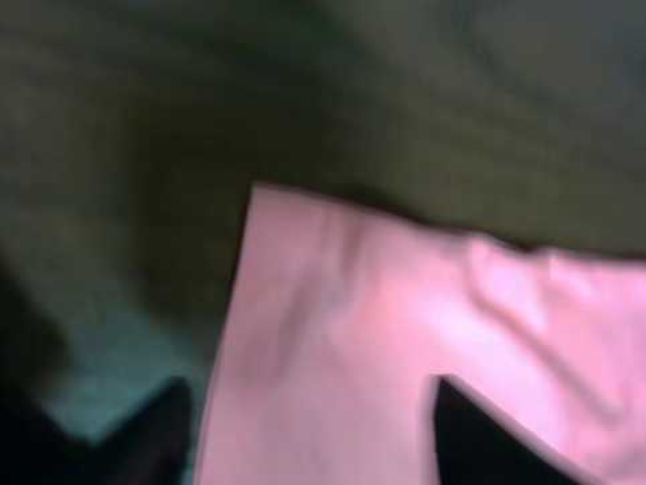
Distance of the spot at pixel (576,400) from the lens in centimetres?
20.9 cm
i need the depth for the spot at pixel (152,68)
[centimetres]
16.4 cm
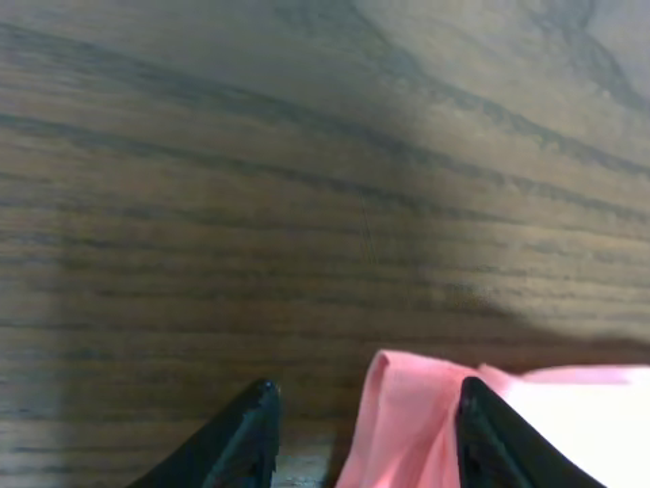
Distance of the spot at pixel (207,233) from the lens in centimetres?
10.3 cm
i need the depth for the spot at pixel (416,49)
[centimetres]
11.4 cm
